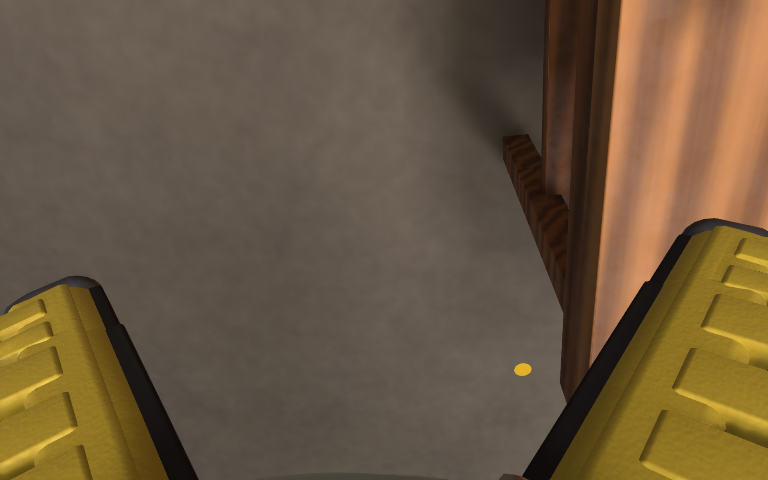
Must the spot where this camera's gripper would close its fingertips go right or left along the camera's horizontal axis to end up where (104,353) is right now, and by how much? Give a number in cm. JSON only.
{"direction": "left", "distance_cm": 4.6}

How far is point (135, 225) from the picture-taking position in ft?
4.816

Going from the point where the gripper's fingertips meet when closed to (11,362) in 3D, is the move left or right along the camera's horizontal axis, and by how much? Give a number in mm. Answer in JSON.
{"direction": "left", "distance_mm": 63}

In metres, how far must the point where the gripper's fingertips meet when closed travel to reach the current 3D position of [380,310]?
1.485

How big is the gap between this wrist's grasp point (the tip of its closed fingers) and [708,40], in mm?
357

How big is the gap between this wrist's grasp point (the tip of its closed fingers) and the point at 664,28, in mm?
340

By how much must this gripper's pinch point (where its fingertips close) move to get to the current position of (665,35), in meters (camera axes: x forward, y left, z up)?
(0.245, -0.185, 0.149)

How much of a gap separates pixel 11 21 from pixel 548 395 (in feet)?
5.690

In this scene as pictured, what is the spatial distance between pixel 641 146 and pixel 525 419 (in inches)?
61.89

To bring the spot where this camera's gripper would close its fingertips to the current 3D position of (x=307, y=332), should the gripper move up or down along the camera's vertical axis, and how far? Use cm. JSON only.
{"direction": "down", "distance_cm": 26.0}

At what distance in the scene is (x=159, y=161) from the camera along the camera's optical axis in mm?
1370

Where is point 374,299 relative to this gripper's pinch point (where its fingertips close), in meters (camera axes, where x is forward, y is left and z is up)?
(1.453, 0.027, -0.155)

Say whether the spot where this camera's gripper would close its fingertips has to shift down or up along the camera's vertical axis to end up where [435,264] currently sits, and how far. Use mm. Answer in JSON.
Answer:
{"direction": "down", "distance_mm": 52}

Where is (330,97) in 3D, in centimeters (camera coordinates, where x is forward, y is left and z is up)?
(127.4, 12.3, 32.8)

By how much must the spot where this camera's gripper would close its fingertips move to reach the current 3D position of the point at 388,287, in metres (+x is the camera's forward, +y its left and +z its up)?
(1.430, -0.012, -0.118)

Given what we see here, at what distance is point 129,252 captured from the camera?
4.965 ft

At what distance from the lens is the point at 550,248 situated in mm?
883

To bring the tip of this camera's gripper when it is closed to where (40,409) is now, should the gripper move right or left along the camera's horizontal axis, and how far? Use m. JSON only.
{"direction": "left", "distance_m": 0.049}

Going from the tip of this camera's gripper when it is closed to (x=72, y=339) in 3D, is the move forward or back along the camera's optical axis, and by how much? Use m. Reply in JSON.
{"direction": "back", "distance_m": 0.024}

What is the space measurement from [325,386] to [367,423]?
0.212 m
